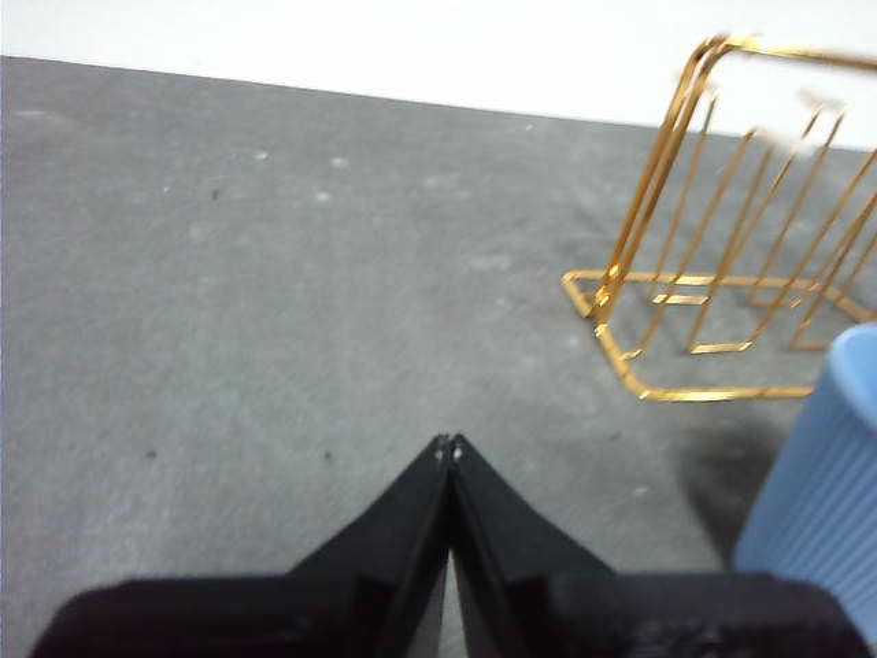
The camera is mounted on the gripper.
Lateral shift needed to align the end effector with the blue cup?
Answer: 126 mm right.
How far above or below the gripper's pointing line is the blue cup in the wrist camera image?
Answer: 68 mm down.
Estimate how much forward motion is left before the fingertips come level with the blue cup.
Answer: 64 mm.
